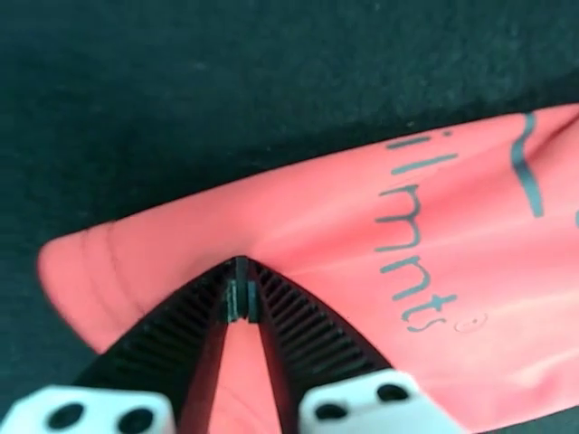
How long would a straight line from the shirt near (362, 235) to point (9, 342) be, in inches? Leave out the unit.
5.5
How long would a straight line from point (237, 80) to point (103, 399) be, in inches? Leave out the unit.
3.6
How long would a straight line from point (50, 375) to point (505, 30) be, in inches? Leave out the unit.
8.0
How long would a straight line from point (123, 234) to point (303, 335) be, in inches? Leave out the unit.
2.7
